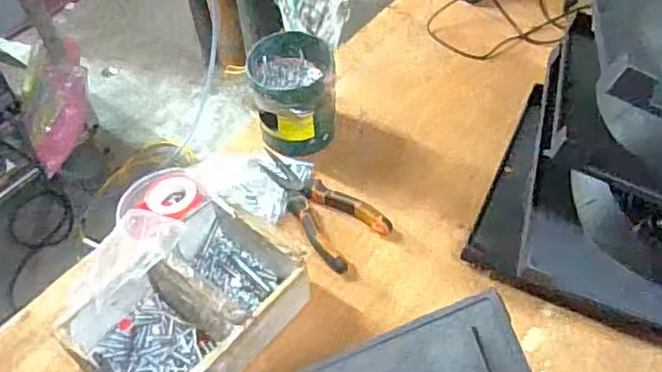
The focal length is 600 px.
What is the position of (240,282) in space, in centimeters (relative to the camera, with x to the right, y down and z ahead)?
(-10.4, 10.7, 68.5)

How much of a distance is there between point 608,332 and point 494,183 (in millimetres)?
202

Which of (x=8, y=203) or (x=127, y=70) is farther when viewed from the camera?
(x=127, y=70)

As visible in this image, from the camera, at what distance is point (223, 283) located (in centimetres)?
68.5

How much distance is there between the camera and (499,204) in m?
0.71

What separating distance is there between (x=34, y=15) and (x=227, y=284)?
1.15 metres

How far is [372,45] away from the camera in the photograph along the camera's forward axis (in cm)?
94.8

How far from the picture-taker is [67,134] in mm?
1587

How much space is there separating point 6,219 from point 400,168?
4.319 ft

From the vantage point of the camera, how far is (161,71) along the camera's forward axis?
210.3cm

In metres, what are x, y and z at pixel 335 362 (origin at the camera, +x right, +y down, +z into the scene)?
(0.003, 0.156, 0.552)

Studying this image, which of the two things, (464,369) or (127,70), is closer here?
(464,369)

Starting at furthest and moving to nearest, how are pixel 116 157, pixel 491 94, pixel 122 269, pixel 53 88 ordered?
pixel 116 157 → pixel 53 88 → pixel 491 94 → pixel 122 269

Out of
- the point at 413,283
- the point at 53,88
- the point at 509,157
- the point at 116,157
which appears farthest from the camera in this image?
the point at 116,157

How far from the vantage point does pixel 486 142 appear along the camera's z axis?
2.658ft

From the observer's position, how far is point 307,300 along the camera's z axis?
67.2 cm

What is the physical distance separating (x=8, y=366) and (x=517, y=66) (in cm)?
76.5

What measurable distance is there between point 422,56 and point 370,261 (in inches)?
14.73

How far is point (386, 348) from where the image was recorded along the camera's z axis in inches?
21.04

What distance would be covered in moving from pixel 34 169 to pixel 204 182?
3.661 ft

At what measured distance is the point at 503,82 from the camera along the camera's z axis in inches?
34.44

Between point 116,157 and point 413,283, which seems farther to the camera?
point 116,157

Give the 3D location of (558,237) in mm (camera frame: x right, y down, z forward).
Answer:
(225, 49, 612)
